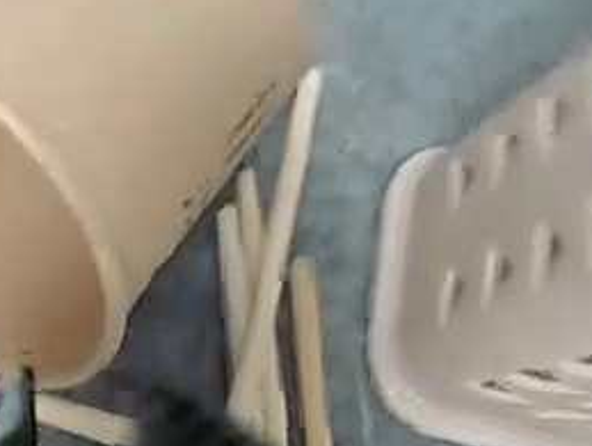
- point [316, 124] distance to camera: 266 millimetres
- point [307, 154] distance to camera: 261 millimetres
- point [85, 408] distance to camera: 219 millimetres
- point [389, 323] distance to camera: 243 millimetres
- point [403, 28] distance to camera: 286 millimetres
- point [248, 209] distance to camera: 239 millimetres
